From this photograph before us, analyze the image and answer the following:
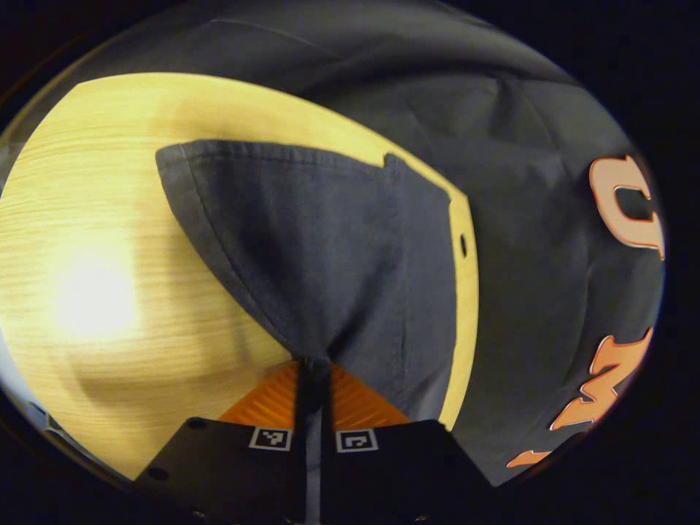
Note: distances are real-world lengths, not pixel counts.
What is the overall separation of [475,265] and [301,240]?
0.595m

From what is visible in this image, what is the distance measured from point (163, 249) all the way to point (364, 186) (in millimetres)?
185

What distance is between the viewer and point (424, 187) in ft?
1.106

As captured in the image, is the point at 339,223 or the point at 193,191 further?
the point at 339,223

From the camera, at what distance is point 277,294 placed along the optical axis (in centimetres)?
13.7

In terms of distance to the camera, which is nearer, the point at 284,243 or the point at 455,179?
the point at 284,243

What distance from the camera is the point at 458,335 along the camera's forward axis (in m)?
0.436

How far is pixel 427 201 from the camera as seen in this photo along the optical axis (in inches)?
13.30

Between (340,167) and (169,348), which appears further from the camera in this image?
(340,167)

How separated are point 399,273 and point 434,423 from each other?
0.185 metres

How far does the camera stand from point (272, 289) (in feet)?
0.441

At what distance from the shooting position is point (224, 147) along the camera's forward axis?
0.377 ft

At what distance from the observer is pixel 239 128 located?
0.126m

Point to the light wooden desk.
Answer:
(88, 292)

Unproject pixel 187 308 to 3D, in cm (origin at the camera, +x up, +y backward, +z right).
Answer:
(-2.8, -10.0, -8.5)

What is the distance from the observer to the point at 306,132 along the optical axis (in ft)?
0.563

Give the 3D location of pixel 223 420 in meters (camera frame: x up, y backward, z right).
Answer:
(-0.071, -0.061, -0.046)

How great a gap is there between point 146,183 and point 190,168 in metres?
0.029
